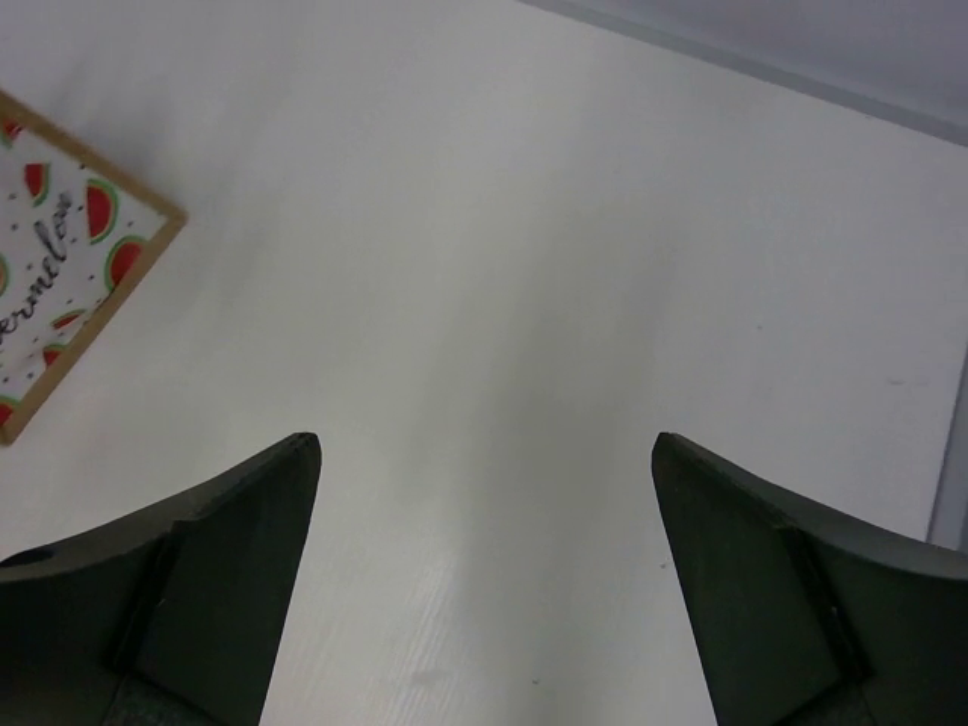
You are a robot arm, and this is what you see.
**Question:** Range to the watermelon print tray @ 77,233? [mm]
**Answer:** 400 mm, roughly.

